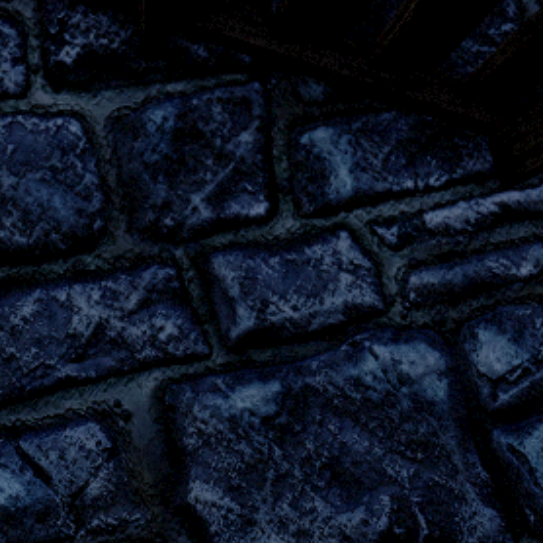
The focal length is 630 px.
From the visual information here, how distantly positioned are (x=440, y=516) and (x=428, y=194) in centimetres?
116

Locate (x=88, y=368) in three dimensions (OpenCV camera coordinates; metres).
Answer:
(-0.63, 0.32, 2.10)

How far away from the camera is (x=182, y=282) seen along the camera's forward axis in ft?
7.29

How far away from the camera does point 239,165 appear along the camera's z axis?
2.34 metres

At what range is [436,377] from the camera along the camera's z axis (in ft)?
7.74

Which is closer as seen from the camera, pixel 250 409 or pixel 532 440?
pixel 250 409

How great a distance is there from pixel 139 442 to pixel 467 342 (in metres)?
1.24

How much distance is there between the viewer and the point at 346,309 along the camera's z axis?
2.33m

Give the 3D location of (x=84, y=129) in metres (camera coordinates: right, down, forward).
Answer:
(-0.70, -0.53, 2.24)

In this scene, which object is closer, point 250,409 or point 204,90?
point 250,409

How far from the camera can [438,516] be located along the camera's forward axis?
2272 mm

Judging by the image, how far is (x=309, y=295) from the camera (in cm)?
231

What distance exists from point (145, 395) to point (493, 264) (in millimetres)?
1398

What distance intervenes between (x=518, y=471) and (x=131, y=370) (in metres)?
1.41

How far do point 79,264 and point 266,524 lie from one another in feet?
3.54

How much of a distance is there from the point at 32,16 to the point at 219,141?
2.87ft

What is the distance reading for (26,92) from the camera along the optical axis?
2.22m

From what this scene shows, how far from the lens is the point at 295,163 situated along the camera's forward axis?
2.40 meters

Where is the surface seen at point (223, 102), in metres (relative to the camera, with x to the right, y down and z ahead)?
(-0.20, -0.66, 2.38)

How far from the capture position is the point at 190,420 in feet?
7.04
